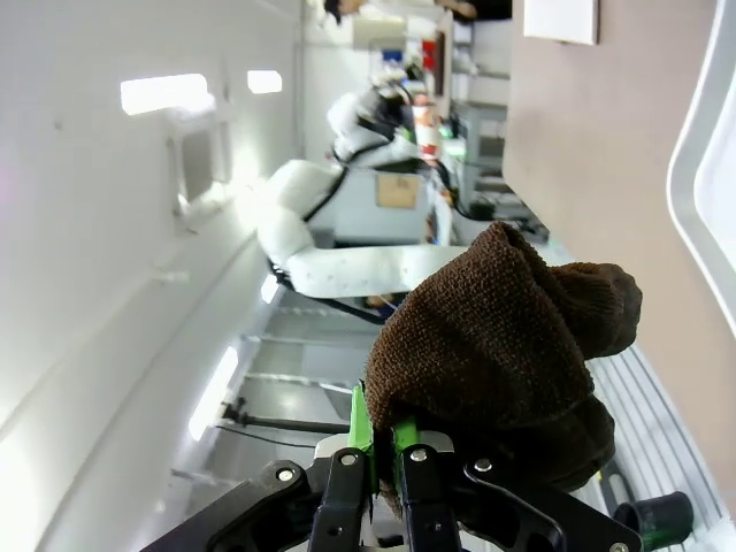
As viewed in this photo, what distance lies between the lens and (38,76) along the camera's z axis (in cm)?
124.5

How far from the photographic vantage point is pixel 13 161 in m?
1.215

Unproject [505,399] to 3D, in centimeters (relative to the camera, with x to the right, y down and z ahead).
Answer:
(4.2, 3.5, 12.0)

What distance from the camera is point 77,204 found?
167.7cm

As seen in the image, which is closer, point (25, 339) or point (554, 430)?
point (554, 430)

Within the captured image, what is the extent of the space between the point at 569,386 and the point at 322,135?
5987 millimetres

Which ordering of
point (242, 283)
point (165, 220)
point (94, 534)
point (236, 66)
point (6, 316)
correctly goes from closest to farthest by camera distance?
point (6, 316) → point (94, 534) → point (165, 220) → point (236, 66) → point (242, 283)

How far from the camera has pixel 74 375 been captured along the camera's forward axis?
1.675 metres

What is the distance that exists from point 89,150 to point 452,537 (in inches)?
89.91

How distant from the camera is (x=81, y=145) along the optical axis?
1.642m

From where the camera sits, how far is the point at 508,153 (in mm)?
959

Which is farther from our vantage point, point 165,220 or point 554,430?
point 165,220

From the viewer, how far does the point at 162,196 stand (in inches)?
97.45

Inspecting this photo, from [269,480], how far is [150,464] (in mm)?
2818

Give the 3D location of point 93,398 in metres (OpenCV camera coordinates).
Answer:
(-1.425, 0.597, 1.809)

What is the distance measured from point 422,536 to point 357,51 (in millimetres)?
6200

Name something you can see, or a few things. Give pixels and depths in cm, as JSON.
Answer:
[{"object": "brown cloth", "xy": [500, 351], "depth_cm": 12.1}]

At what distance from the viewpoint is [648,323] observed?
1.257ft
